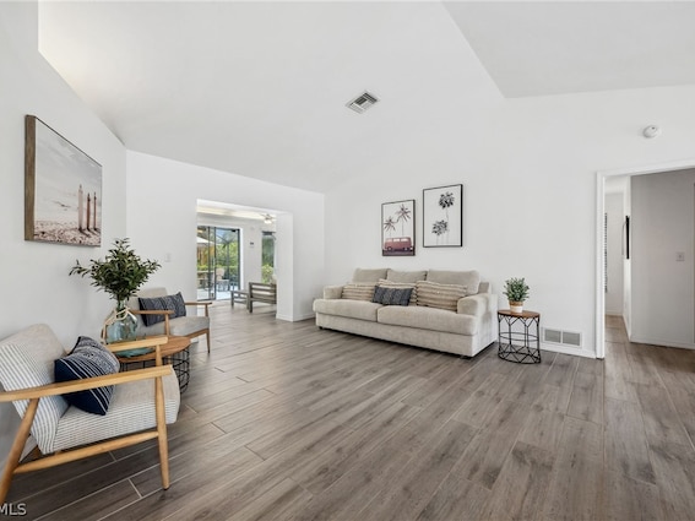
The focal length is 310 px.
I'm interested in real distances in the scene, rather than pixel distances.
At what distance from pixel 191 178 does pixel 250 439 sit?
3659mm

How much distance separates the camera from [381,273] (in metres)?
5.25

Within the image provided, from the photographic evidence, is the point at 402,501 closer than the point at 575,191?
Yes

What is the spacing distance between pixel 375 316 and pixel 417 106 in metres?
2.84

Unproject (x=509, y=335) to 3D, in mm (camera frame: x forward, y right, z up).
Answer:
(4019, 2012, -937)

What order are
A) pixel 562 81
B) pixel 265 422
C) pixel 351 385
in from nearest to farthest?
1. pixel 265 422
2. pixel 351 385
3. pixel 562 81

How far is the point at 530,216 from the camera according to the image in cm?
411

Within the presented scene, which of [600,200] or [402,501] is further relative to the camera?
[600,200]

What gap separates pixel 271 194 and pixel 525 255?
13.1ft

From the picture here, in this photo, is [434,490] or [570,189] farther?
[570,189]

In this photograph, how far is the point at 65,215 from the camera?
2.22 meters

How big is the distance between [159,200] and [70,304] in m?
2.03

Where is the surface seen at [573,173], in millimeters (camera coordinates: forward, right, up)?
(3833, 2653, 1029)

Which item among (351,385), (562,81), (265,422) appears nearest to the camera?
(265,422)

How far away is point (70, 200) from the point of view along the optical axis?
2279 millimetres

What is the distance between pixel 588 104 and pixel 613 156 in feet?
2.17

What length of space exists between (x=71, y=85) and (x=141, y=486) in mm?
3149

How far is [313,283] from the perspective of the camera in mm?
6136

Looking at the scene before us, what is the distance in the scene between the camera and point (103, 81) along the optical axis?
260 centimetres

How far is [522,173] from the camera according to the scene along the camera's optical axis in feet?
13.6

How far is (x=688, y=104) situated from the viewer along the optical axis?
326 cm

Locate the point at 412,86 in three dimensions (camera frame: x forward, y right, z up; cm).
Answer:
(369, 75, 203)

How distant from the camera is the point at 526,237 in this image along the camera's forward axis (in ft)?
13.6
